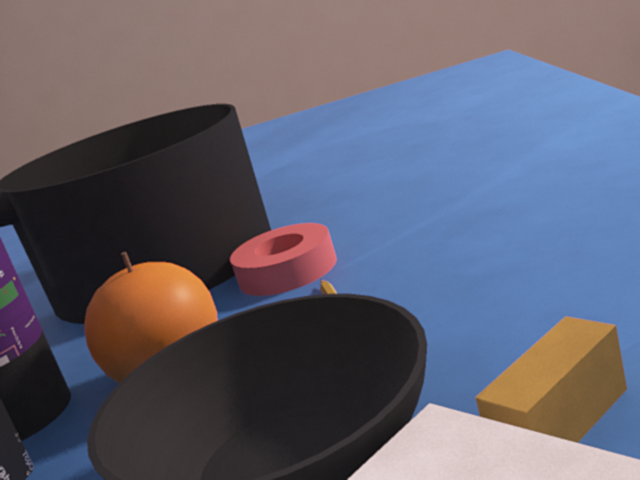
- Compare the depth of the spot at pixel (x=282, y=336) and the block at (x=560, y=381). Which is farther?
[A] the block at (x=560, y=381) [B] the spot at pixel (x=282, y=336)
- [B]
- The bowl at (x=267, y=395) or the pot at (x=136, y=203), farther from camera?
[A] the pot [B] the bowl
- [A]
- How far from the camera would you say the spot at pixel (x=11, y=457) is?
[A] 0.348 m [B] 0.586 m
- [A]
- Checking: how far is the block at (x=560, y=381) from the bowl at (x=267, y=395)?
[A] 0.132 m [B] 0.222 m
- [A]
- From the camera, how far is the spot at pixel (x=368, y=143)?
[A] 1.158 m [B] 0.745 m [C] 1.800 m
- [B]
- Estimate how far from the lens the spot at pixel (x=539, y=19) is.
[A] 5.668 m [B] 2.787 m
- [B]
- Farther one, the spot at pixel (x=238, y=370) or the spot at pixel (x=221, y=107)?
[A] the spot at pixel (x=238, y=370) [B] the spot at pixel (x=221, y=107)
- [B]
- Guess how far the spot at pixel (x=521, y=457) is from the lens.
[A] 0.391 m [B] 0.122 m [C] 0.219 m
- [C]
